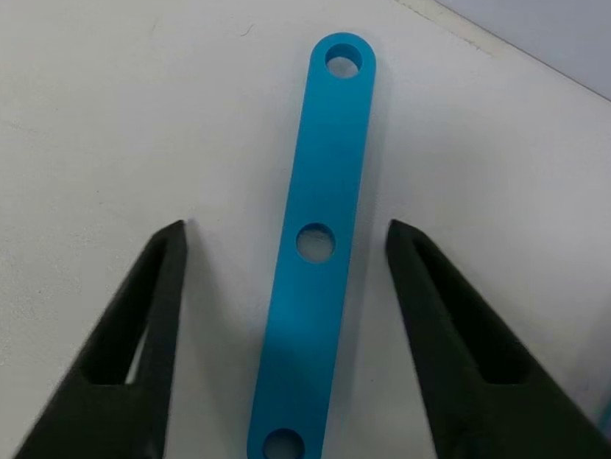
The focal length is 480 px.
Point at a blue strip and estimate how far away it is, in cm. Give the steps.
Pixel: (311, 270)
Endpoints: (278, 255), (350, 266)
Size in the image = √((350 − 278)² + (266 − 255)²) = 73 px
Actual size ≈ 1.8 cm
Depth = focal length × actual size ÷ size in the image = 480 × 1.8 ÷ 73 = 11.8 cm
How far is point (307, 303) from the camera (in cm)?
11.9
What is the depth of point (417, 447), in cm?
12.0
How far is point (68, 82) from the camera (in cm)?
13.8
